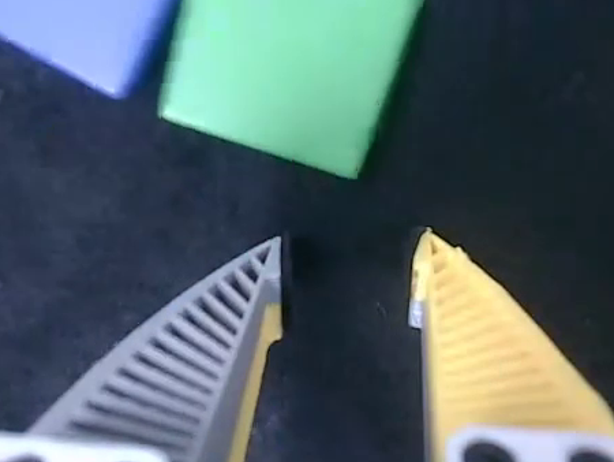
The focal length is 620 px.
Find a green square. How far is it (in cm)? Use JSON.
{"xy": [291, 33], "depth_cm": 10.0}
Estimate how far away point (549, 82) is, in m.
0.112
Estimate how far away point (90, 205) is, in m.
0.119
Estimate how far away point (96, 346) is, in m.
0.127
